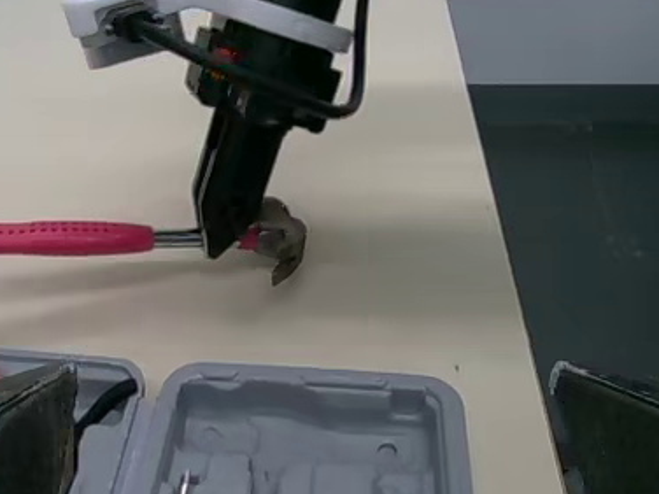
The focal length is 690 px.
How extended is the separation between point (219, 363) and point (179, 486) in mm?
54

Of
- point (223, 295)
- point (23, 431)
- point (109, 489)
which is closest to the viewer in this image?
point (23, 431)

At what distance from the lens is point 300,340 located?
1.033 feet

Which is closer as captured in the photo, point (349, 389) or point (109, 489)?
point (109, 489)

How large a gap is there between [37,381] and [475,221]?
1.056 feet

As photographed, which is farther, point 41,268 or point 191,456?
point 41,268

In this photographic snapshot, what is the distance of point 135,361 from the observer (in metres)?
0.303

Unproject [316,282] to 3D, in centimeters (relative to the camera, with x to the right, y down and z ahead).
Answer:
(-0.7, 1.8, 34.4)

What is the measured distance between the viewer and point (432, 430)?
26.6 cm

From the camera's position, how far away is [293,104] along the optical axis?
0.286 metres

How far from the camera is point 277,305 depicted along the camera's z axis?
0.332m

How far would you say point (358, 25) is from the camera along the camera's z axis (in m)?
0.312

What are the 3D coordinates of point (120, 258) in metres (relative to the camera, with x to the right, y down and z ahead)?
(-0.110, 0.006, 0.357)

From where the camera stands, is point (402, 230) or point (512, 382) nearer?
point (512, 382)

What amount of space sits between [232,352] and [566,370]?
0.222 meters

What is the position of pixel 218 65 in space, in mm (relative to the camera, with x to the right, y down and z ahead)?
(-43, -70, 273)

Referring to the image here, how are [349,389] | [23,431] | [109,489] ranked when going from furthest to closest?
[349,389] → [109,489] → [23,431]

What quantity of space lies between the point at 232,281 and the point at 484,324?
0.123 meters

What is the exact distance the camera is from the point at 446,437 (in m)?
0.257

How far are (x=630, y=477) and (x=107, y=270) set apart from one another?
1.002 ft

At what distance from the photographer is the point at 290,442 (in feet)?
0.869

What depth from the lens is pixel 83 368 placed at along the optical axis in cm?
28.3
